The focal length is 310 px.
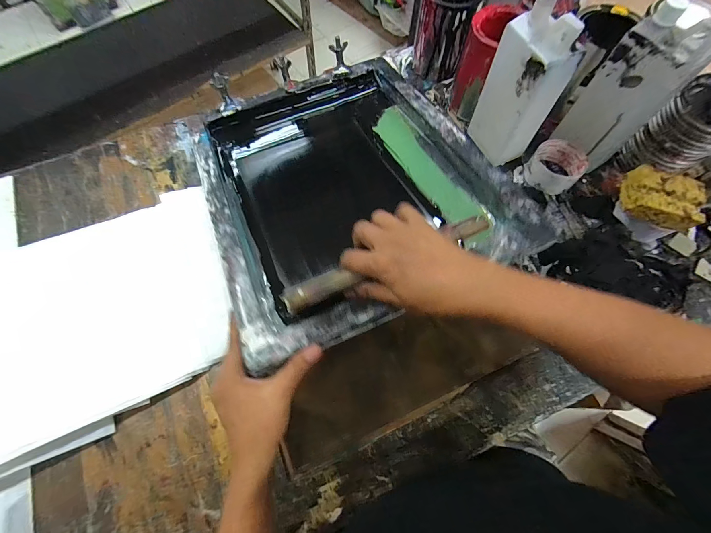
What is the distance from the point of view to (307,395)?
865 millimetres

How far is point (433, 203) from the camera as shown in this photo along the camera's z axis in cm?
47.3

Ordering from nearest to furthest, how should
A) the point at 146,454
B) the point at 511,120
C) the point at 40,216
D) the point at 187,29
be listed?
1. the point at 146,454
2. the point at 511,120
3. the point at 40,216
4. the point at 187,29

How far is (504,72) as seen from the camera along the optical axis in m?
0.454

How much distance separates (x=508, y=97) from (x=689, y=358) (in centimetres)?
38.9

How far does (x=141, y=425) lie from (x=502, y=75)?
0.710 m

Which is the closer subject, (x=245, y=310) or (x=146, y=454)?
(x=245, y=310)

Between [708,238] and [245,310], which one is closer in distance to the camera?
[245,310]

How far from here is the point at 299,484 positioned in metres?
0.402

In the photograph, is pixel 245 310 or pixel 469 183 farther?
pixel 469 183

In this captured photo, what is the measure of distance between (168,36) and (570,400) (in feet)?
5.732

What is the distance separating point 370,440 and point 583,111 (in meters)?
0.595

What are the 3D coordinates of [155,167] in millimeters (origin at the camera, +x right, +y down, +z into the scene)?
(-382, -190, 601)

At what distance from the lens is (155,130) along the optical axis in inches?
24.95

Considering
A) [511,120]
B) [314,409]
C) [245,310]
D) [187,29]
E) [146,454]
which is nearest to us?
[245,310]

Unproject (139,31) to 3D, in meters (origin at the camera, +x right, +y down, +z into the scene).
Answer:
(-0.863, -0.941, 1.259)

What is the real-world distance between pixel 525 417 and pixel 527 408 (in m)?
0.012

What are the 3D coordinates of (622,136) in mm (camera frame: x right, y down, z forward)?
(427, -207, 503)

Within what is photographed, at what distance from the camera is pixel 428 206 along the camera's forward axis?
1.556 ft

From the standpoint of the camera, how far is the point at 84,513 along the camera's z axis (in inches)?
15.50

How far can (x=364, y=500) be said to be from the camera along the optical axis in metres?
0.396

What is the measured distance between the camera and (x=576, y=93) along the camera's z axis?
53.6 cm

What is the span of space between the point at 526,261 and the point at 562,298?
259mm
